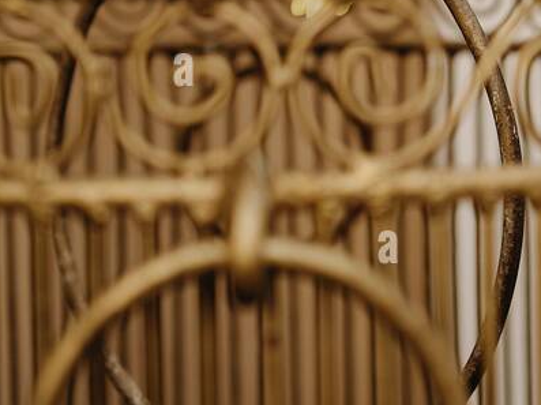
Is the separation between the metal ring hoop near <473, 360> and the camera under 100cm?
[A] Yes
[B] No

A

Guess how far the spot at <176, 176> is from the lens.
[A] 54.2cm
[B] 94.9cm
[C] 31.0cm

A

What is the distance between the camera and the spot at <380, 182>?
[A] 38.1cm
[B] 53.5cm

B

